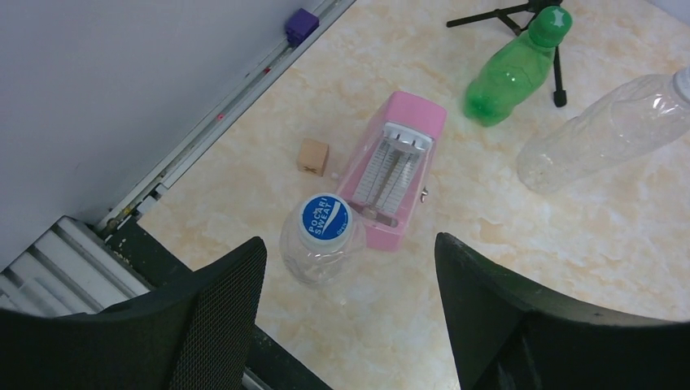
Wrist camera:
Which way is the translucent green plastic bottle located at (508, 76) from the gripper, left or right?
right
Looking at the gripper, is the pink wedge-shaped box located at (396, 180) off to its left or its right?
right
how far is the pink wedge-shaped box located at (396, 180) in front of gripper along the direction its pointing
A rough figure will do.
0.10 meters
